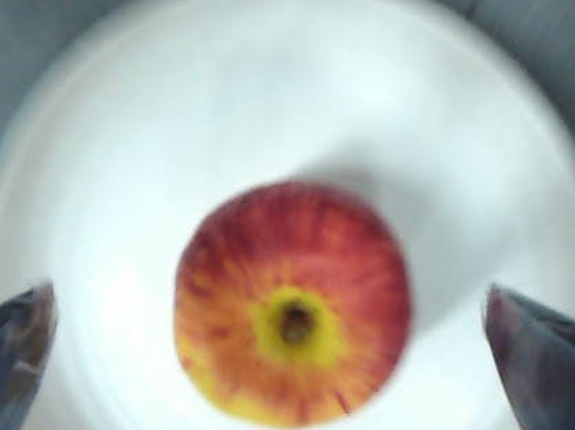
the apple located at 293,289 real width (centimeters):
6.0
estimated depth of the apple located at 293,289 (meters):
0.153
